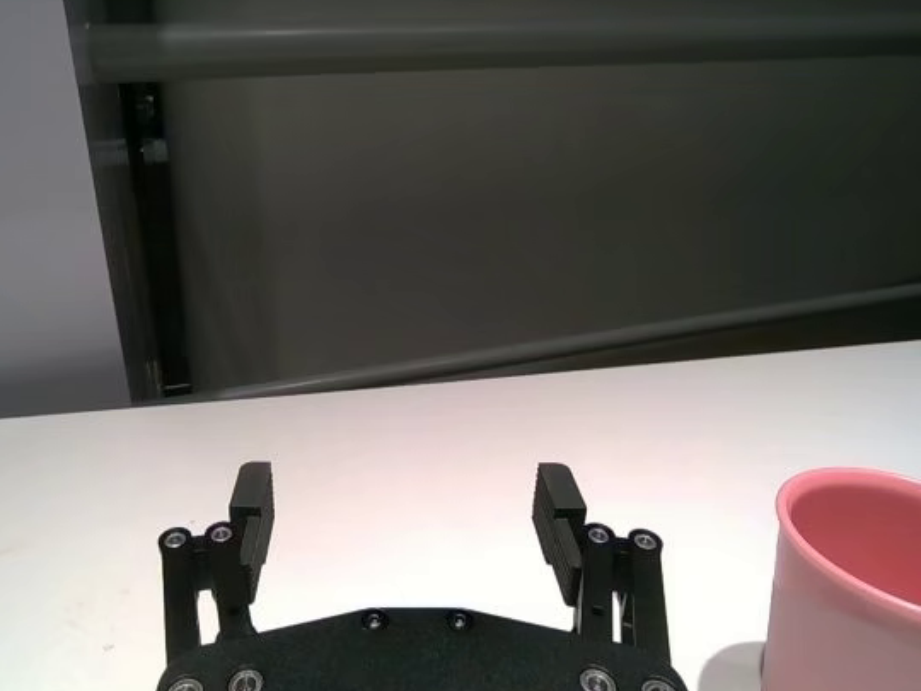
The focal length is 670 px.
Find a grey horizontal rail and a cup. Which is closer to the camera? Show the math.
Grey horizontal rail: at (173, 50), depth ≈ 54.8 cm
Cup: at (843, 644), depth ≈ 18.1 cm
Comparison: 18.1 < 54.8
Closer: cup
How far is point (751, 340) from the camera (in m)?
1.051
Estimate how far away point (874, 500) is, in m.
0.212
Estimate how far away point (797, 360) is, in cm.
47.9
